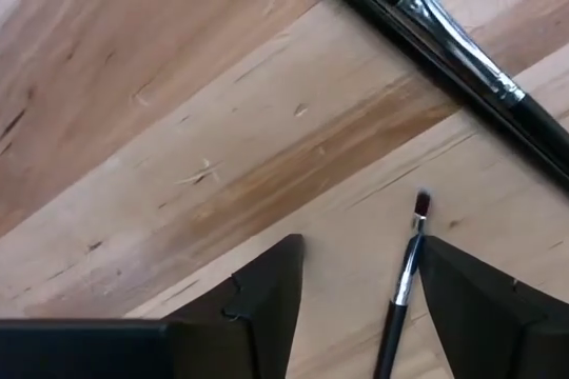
- hmm, the thin paintbrush seen at 403,283... left of my hand or right?
- right
- Checking: how far is the thin paintbrush seen at 403,283 from my camera right now? Round it.
- 4 inches
